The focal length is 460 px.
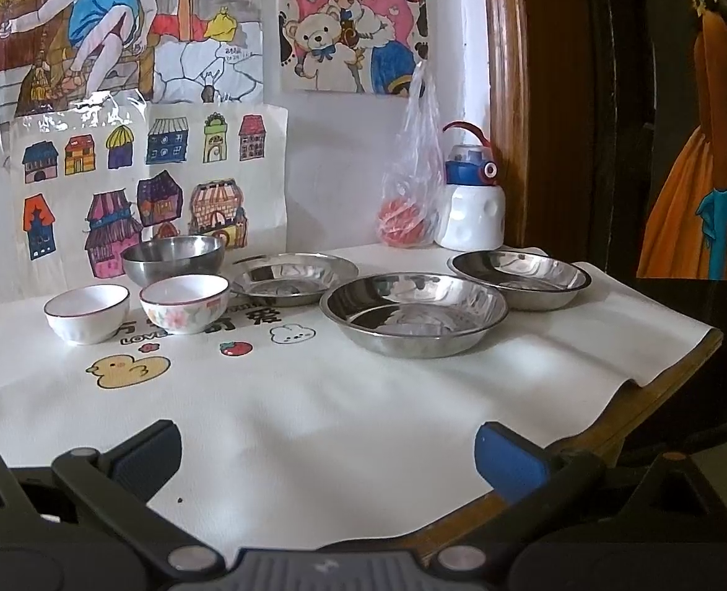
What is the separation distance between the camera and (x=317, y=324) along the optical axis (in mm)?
428

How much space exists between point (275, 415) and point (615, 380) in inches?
9.62

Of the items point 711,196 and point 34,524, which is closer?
point 34,524

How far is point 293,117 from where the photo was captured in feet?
2.013

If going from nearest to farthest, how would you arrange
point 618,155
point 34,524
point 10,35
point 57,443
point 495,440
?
point 34,524 < point 495,440 < point 57,443 < point 10,35 < point 618,155

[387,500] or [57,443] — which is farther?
[57,443]

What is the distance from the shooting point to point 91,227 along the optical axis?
1.667 ft

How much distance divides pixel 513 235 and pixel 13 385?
0.723m

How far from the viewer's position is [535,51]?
63.0 cm

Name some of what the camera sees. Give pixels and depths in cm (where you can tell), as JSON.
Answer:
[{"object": "plastic bag", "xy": [409, 192], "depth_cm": 65.6}, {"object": "steel bowl", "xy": [173, 256]}, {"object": "blue cap", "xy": [465, 174], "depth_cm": 64.5}]

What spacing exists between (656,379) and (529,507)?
32.9cm

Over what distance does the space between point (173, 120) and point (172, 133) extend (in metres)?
0.018

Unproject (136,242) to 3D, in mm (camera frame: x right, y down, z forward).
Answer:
(-297, -72, 546)

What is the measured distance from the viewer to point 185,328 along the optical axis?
0.390 meters

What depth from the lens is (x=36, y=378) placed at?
305mm

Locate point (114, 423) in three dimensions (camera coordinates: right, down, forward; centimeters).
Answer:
(-16.5, 8.5, 26.3)

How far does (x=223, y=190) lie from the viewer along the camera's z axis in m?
0.592

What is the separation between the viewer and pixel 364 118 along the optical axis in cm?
67.2
